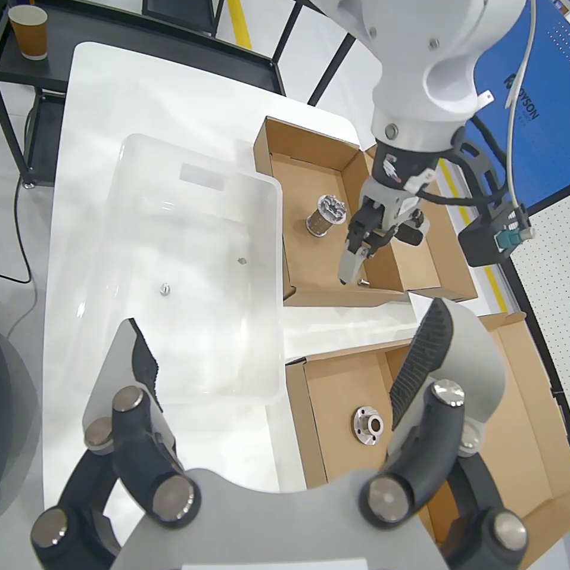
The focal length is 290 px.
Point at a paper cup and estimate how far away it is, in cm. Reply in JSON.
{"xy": [28, 20], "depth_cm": 56.7}
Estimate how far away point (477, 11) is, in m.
0.14
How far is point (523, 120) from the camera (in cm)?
193.0
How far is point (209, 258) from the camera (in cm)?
41.0
